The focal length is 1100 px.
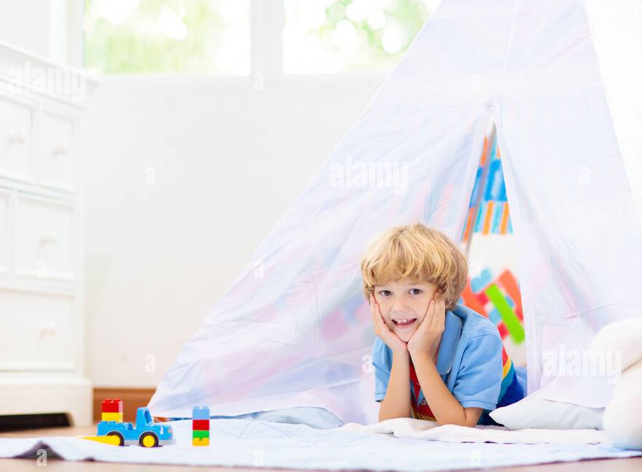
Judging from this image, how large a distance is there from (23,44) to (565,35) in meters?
1.88

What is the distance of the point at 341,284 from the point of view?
2507mm

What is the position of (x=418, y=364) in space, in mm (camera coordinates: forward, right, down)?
(2176, 193, 253)

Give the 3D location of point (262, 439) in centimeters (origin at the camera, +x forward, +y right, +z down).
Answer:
(212, -11, 39)

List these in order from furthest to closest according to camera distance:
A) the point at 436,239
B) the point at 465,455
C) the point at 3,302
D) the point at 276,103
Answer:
the point at 276,103, the point at 3,302, the point at 436,239, the point at 465,455

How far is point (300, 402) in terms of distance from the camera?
2.48m

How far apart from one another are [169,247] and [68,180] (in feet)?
1.45

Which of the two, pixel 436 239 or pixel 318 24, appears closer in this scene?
pixel 436 239

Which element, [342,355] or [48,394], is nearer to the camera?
[342,355]

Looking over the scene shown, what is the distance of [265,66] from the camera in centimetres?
354

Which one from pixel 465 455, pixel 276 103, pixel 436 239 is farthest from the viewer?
pixel 276 103

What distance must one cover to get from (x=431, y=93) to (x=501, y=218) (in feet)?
2.35

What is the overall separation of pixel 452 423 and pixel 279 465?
2.27 feet

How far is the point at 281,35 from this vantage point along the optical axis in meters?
3.55

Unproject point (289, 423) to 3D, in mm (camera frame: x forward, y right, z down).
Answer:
(2386, -68, 404)

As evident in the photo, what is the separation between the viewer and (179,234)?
354 centimetres

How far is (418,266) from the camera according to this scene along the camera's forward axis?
2.17 metres

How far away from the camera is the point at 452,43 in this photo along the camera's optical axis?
103 inches

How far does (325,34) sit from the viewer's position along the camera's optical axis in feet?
11.6

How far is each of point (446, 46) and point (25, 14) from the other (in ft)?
5.35

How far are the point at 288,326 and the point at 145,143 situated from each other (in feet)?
4.26

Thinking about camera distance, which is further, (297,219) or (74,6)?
(74,6)

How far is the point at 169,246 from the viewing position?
3.55m
